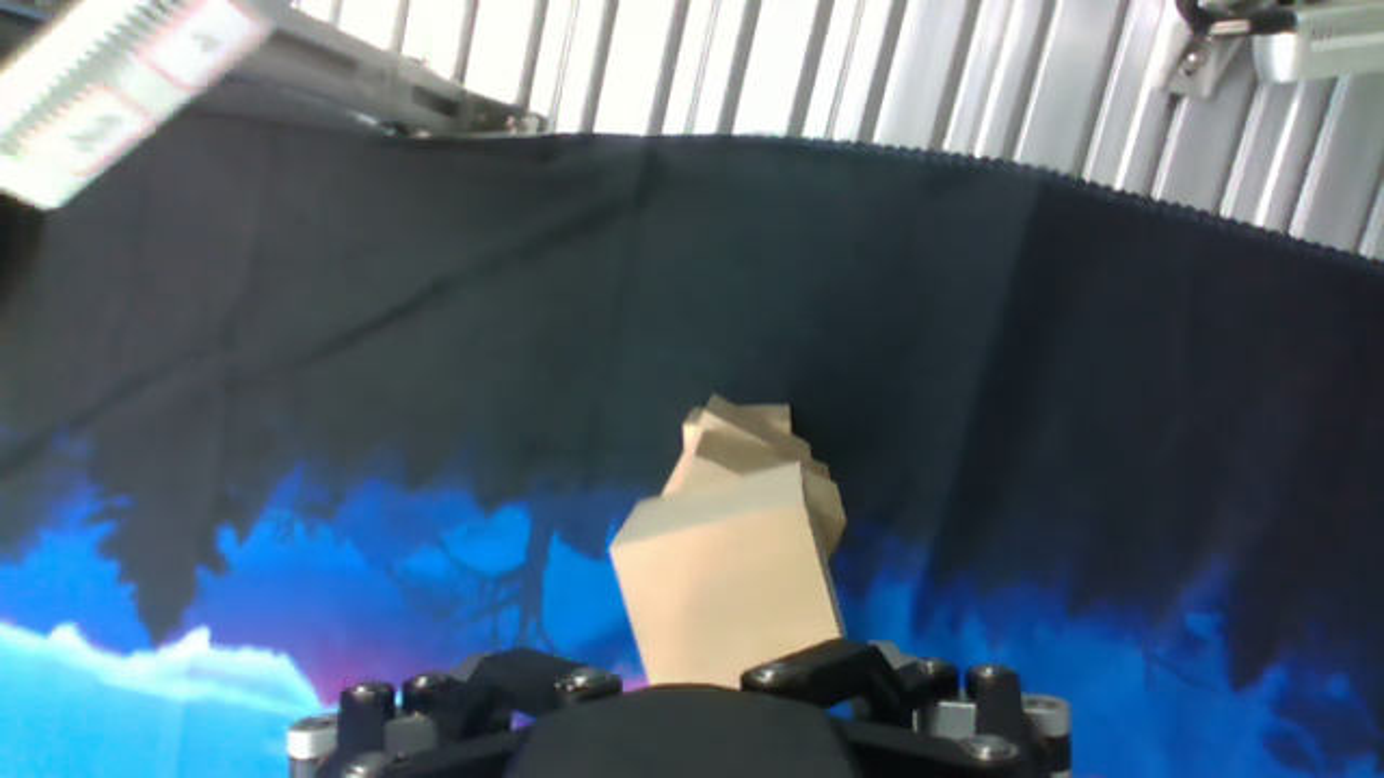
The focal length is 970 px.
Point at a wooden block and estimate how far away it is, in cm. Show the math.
Pixel: (719, 558)
Edge pixels: (627, 609), (822, 560)
Apparent size = sqrt((822 - 627)^2 + (609 - 560)^2) = 201 px
True size ≈ 6.0 cm
Depth = focal length * true size / apparent size = 970 * 6.0 / 201 = 29.0 cm
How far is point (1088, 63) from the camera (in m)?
0.547
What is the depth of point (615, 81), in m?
0.570
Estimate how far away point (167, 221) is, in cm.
60.4
